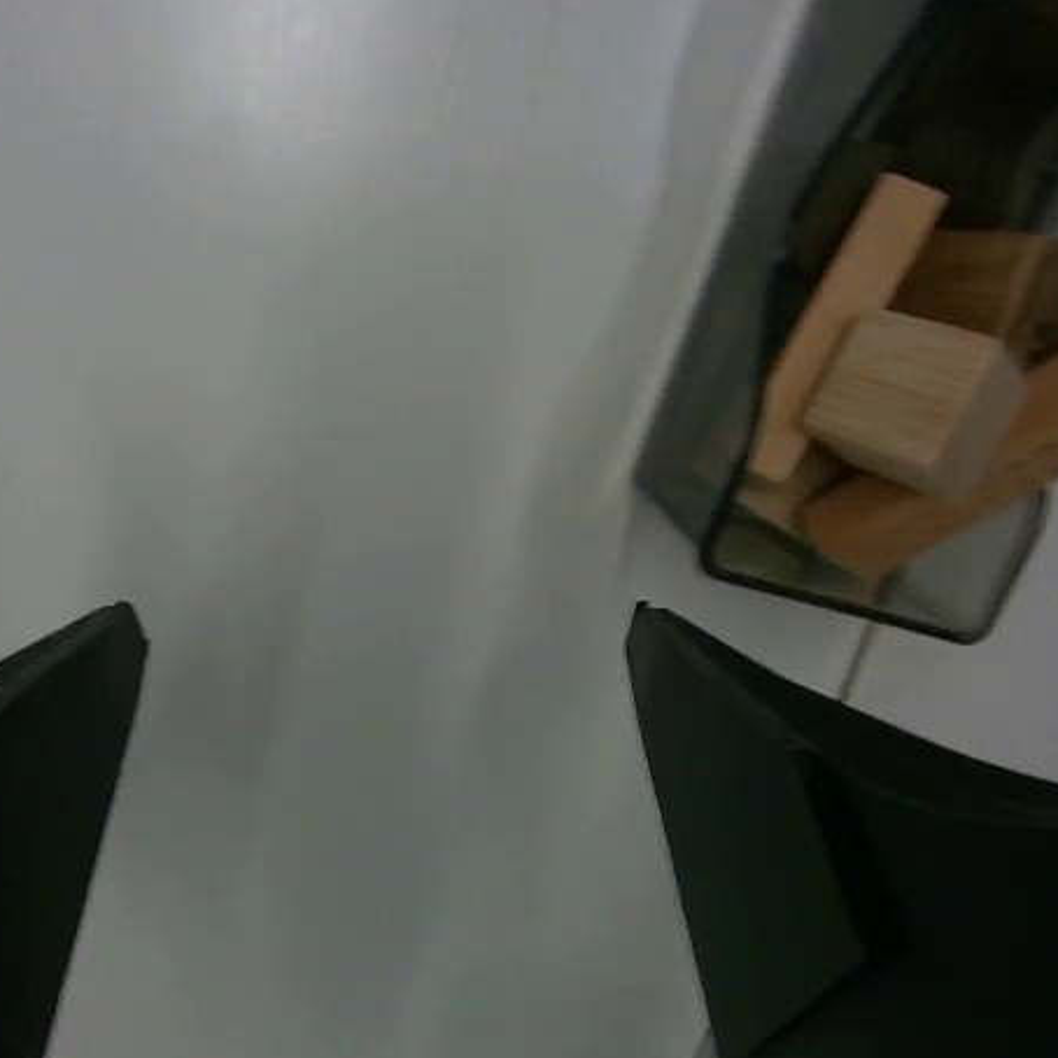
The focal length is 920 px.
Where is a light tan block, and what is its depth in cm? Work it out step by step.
Position in the image: (917, 399)
Opposite edges: (838, 359), (999, 439)
Size in the image = sqrt((999 - 838)**2 + (439 - 359)**2) = 180 px
Real size ~ 3.7 cm
Depth = focal length * real size / size in the image = 920 * 3.7 / 180 = 18.9 cm
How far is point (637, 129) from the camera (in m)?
0.23
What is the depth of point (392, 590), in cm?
27.0
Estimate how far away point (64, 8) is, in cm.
21.5
